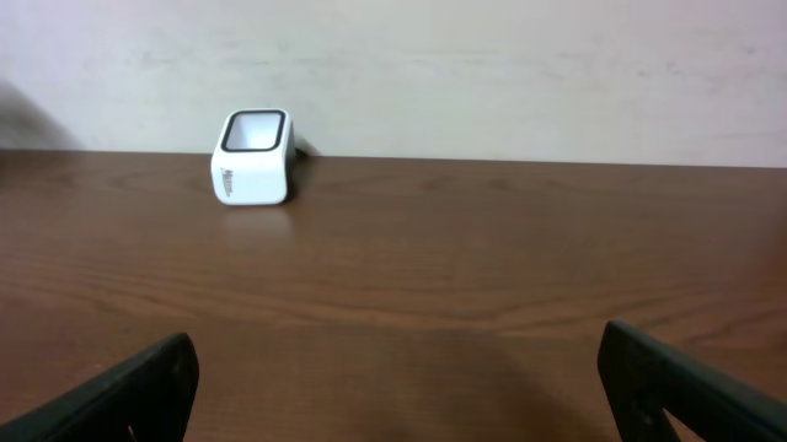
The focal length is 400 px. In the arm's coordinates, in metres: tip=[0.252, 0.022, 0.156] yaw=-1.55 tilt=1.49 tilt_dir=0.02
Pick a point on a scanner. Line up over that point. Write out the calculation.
Scanner: at (251, 156)
Going straight down, the gripper lands: below the picture
Error right in the picture: about -0.162 m
Error up in the picture: about 0.369 m
Picture right, in the arm's axes = (cos(yaw), sin(yaw)) = (cos(-1.55), sin(-1.55)) = (0.021, -1.000)
Picture up, in the arm's axes = (-sin(yaw), cos(yaw)) = (1.000, 0.021)
Move = error right * picture right + error up * picture up = -0.162 * (0.021, -1.000) + 0.369 * (1.000, 0.021) = (0.366, 0.170) m
Target = tip + move = (0.252, 0.022) + (0.366, 0.170) = (0.618, 0.192) m
Distance to move = sqrt(0.366^2 + 0.170^2) = 0.404 m
Lined up before the move (within 0.02 m)? 0.404 >= 0.02, so no
